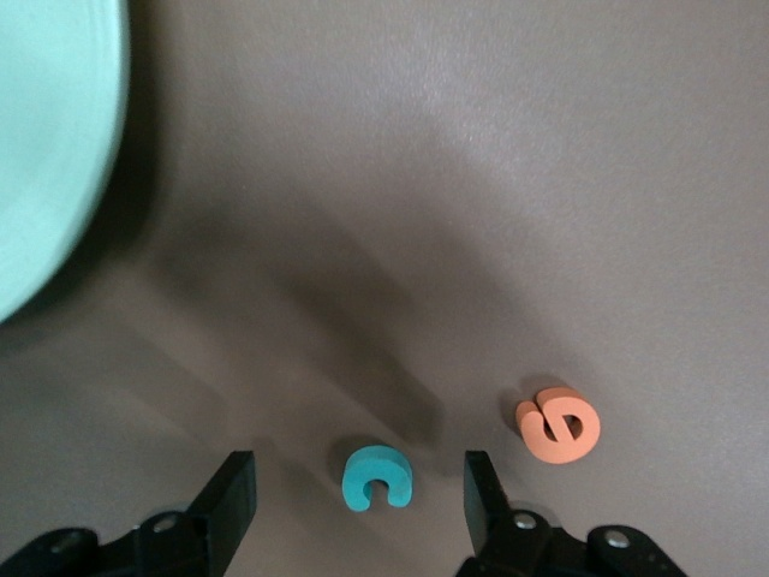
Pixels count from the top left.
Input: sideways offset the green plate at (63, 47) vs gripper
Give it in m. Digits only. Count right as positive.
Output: -0.077
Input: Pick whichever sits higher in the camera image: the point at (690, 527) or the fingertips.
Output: the fingertips
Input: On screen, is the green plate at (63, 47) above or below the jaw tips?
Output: above
